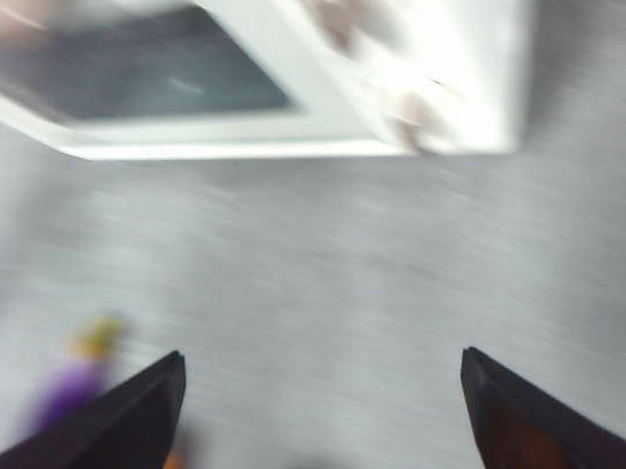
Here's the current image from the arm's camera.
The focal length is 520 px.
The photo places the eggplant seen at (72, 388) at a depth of four hundred two millimetres.
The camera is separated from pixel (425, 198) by three hundred eight millimetres.
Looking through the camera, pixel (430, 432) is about two hundred sixty-four millimetres away.
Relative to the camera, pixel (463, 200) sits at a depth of two hundred ninety-seven millimetres.
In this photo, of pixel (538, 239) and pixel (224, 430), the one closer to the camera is pixel (538, 239).
